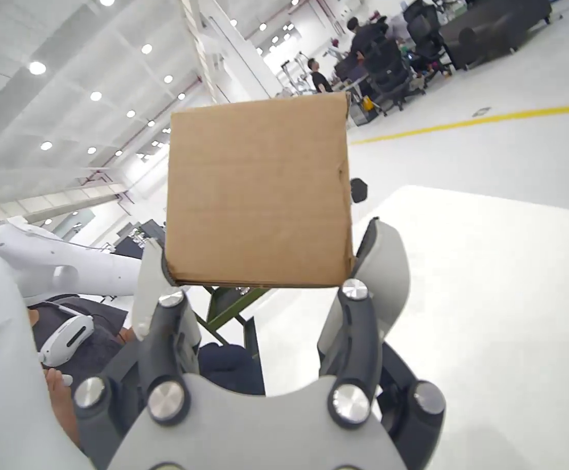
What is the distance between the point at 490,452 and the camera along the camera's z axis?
0.235 m

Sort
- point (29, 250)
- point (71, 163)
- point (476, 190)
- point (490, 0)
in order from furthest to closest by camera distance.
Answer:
point (71, 163), point (490, 0), point (476, 190), point (29, 250)

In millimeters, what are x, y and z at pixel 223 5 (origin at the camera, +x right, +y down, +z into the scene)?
(-1346, -5095, 4966)

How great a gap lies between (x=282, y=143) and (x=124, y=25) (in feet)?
19.529

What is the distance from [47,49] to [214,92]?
3.925 m

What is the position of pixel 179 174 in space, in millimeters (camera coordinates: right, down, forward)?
(-47, -27, 105)

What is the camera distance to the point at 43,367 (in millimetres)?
574

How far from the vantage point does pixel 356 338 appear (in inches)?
2.80

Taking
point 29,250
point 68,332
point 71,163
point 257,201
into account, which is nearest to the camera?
point 257,201

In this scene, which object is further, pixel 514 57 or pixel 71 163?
pixel 71 163

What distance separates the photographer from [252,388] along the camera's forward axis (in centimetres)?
74.4

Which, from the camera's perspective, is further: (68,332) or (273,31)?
(273,31)

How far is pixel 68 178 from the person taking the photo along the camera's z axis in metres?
5.309

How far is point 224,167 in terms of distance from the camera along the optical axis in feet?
0.340

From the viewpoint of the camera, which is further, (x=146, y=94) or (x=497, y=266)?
(x=146, y=94)

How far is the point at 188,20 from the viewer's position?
4.697 metres

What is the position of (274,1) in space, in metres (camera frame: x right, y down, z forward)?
(-0.219, -5.499, 5.338)

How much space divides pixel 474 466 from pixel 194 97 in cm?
846.3

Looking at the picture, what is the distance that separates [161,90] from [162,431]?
7.782 m

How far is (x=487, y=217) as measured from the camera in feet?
1.495

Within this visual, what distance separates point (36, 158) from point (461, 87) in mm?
7300

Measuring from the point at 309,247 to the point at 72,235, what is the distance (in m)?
7.799

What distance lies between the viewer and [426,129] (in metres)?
2.435
